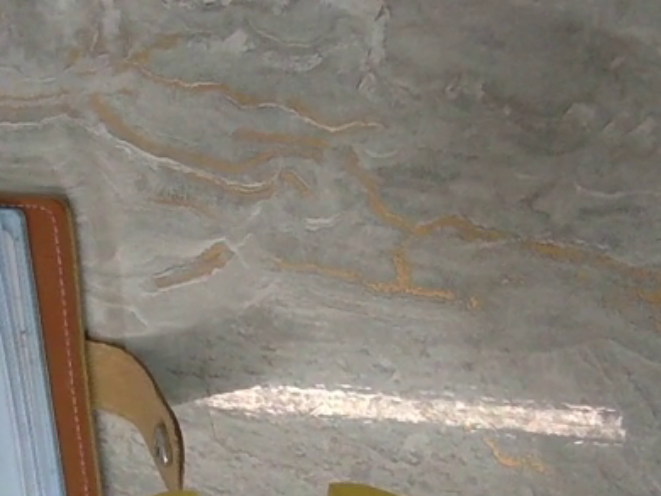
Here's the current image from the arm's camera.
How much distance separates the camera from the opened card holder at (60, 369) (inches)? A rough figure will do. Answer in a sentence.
The estimated depth of the opened card holder at (60, 369) from the camera is 7 inches.
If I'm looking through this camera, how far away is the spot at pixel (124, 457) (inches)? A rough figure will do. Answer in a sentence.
From the lens, the spot at pixel (124, 457) is about 7 inches away.
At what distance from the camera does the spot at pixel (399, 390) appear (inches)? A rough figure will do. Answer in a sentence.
The distance from the camera to the spot at pixel (399, 390) is 6 inches.
